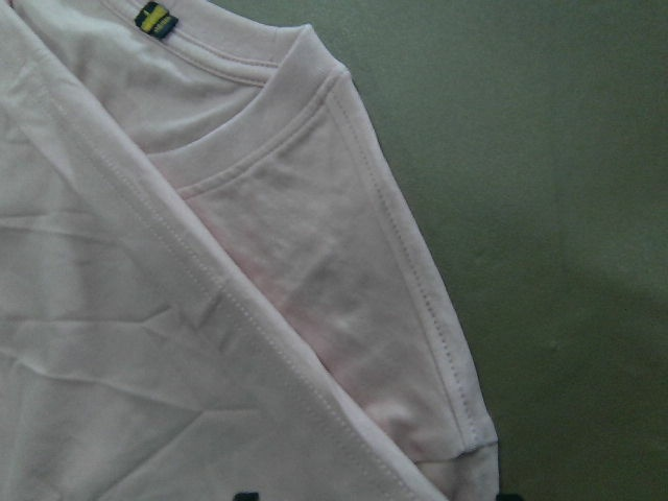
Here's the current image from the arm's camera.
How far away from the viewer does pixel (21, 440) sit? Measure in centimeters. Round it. 19 cm.
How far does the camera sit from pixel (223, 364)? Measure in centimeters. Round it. 17 cm.
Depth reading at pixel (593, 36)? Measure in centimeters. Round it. 15 cm.
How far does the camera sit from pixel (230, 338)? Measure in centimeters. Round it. 17 cm.
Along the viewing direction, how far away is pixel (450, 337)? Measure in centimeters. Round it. 16 cm.
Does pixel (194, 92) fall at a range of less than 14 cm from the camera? Nope.
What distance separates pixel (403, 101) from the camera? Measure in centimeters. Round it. 17 cm.
